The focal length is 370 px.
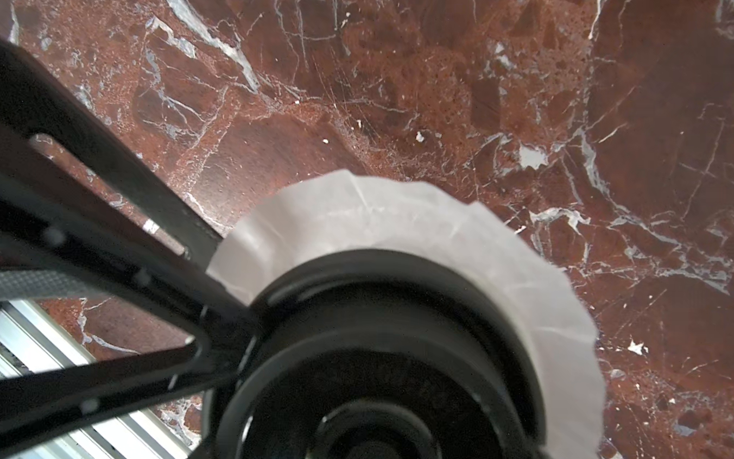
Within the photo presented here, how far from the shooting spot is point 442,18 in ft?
0.791

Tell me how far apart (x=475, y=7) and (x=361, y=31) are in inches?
2.97

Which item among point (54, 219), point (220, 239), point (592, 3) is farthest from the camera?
point (592, 3)

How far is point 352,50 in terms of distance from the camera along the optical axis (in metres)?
0.245

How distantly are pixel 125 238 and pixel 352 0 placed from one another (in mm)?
229

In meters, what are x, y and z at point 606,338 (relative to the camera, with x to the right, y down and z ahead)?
(0.179, 0.076, 0.273)

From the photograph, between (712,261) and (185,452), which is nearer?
(712,261)

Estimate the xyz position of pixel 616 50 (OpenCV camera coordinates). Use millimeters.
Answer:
(164, -109, 243)

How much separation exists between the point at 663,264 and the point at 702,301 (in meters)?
0.041

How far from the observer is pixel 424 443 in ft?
0.254

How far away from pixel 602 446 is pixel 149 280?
349 millimetres

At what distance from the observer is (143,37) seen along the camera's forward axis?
0.806 ft

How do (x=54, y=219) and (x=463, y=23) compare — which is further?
(x=463, y=23)

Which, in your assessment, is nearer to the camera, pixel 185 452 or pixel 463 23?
pixel 463 23

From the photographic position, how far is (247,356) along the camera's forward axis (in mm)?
89

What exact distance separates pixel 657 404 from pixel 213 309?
34.5 cm

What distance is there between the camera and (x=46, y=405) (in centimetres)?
6.5

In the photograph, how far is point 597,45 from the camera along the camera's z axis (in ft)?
0.796

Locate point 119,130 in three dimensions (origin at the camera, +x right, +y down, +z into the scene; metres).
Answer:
(-0.172, -0.064, 0.255)

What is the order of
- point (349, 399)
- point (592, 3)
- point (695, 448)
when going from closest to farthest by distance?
point (349, 399)
point (592, 3)
point (695, 448)

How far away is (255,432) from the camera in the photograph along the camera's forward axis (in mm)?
79

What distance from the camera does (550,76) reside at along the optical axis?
0.806 feet

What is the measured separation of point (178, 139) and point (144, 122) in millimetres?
25
